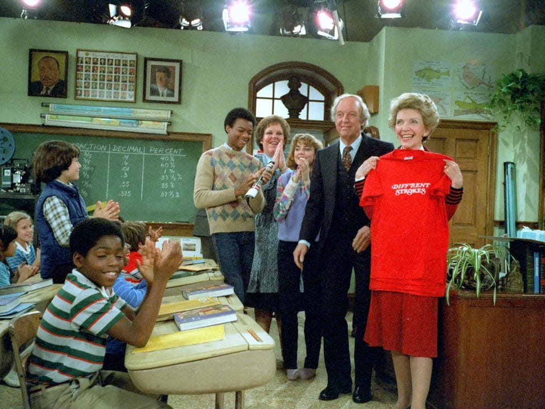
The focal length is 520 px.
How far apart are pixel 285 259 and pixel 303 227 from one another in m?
0.30

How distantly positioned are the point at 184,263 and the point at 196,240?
2586 mm

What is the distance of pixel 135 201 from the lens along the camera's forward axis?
18.2 ft

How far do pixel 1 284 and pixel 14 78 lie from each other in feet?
11.1

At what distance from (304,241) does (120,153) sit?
136 inches

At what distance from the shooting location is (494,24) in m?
5.65

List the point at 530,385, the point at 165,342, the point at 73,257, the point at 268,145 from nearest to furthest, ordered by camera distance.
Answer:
the point at 165,342 < the point at 73,257 < the point at 530,385 < the point at 268,145

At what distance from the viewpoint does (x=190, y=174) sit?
18.4 feet

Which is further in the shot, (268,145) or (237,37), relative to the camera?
(237,37)

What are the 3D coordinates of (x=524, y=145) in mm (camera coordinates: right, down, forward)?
(2575, -599, 5330)

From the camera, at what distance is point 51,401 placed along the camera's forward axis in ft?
4.57

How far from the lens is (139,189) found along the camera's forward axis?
5.54m

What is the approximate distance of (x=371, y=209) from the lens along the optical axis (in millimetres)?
2363

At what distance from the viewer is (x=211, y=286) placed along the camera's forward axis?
2.06 metres

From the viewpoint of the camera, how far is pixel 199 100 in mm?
5599

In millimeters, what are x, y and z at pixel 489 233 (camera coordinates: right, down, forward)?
(2225, 294, 5353)

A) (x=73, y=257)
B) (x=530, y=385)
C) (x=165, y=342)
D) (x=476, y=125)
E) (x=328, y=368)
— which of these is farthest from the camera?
(x=476, y=125)

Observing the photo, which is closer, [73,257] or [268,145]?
[73,257]

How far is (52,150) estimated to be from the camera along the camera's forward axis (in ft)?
8.08

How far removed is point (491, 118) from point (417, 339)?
12.8 feet

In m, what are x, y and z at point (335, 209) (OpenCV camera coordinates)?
(0.31, 0.03, 2.56)

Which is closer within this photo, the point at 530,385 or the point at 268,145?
the point at 530,385

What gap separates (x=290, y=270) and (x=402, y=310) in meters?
0.83
